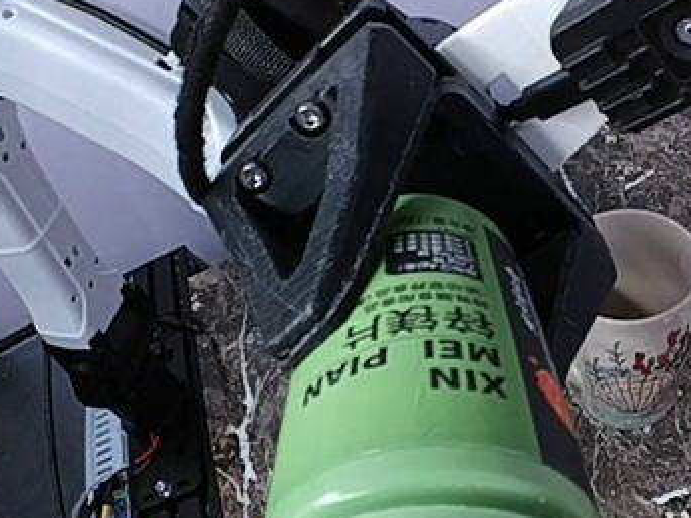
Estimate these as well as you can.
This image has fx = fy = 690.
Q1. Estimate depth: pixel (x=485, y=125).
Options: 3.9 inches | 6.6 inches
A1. 6.6 inches

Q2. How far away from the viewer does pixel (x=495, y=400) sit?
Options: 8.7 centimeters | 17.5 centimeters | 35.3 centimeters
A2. 8.7 centimeters

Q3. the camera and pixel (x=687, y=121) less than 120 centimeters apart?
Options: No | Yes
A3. Yes

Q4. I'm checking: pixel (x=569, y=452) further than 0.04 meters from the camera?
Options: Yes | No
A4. Yes

